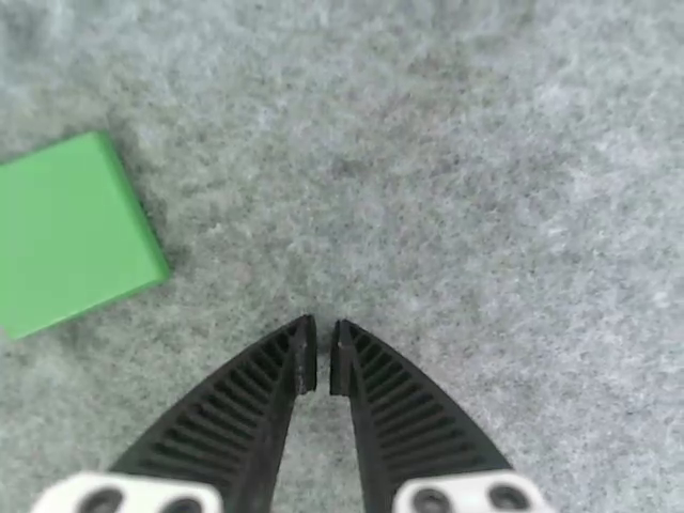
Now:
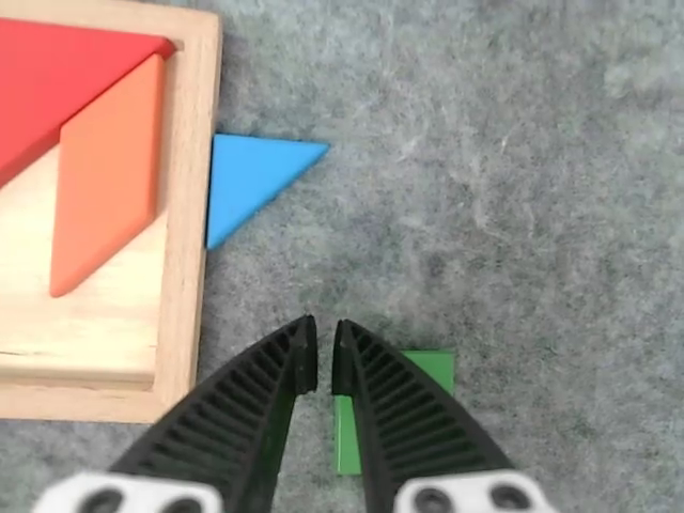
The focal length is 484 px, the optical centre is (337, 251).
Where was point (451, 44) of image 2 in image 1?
out of view
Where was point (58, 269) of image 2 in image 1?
out of view
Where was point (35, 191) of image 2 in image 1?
out of view
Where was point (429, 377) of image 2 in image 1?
on the gripper
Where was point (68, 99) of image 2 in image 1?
out of view
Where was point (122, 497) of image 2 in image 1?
on the gripper
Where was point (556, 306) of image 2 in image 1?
[243, 25]
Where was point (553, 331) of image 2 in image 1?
[253, 62]
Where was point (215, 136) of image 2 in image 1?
out of view
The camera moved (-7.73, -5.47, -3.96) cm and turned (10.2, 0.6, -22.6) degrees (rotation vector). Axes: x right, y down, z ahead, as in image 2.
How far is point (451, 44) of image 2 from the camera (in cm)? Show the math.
In image 1: out of view, so can't triangulate
Depth by eye ≈ 16.0 cm
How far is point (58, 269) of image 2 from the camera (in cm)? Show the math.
In image 1: out of view, so can't triangulate
Depth by eye ≈ 13.8 cm
